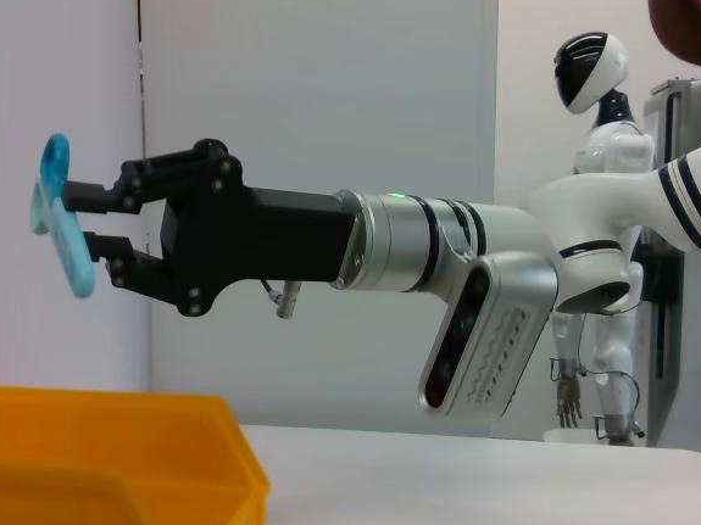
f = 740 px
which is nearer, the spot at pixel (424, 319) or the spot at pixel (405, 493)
spot at pixel (405, 493)
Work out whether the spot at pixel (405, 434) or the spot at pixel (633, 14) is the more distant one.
spot at pixel (633, 14)
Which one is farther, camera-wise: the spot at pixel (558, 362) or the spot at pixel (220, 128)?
spot at pixel (558, 362)
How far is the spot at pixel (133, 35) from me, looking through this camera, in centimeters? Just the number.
82.8
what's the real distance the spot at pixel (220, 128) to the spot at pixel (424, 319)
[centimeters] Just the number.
31.6
